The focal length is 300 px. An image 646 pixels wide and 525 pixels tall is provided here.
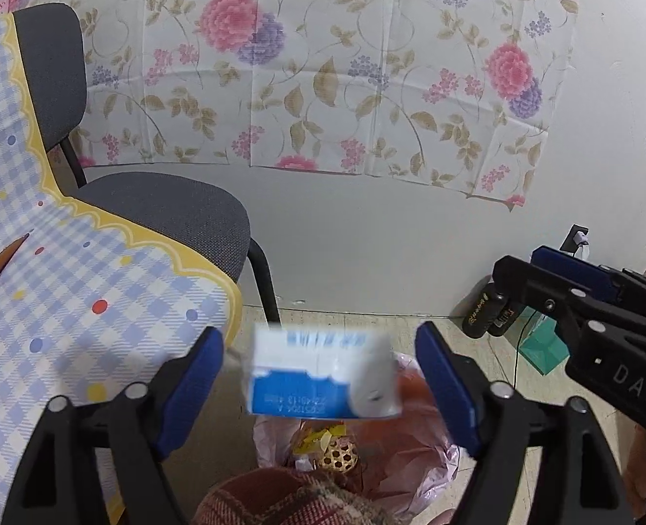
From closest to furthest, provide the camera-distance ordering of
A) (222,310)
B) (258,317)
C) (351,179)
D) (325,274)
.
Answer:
(222,310) < (351,179) < (325,274) < (258,317)

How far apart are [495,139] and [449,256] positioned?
305 millimetres

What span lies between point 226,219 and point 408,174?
0.381 meters

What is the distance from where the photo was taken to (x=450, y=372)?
8.1 cm

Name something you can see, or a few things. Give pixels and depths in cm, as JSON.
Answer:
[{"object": "blurred blue-and-white rectangular carton", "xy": [322, 375], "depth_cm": 11.9}]

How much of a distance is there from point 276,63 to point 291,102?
7.5cm

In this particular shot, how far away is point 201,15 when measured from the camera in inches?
13.43

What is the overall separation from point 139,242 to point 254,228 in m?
0.382

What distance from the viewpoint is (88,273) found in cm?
22.2

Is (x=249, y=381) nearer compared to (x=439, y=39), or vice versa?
(x=249, y=381)

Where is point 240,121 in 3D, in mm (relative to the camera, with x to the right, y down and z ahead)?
(-145, -249, 478)

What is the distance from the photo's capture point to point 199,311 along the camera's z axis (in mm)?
228

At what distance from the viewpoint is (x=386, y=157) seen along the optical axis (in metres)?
0.527

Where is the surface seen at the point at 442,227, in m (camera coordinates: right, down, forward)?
(0.265, -0.077, 0.630)

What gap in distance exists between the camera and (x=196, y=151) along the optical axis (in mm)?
512

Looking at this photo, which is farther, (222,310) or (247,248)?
(247,248)

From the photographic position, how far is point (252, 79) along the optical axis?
16.86 inches

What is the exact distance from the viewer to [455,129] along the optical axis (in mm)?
483
